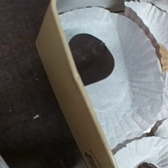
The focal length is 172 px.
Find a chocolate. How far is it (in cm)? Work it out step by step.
Pixel: (90, 59)
Endpoints: (84, 33), (101, 80)
Span in the image = sqrt((101 - 84)^2 + (80 - 33)^2) = 50 px
Physical span ≈ 3.5 cm
Distance from the camera = focal length * physical span / span in the image = 172 * 3.5 / 50 = 12.0 cm
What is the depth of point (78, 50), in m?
0.113
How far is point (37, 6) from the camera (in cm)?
10.8
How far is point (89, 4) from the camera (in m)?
0.100
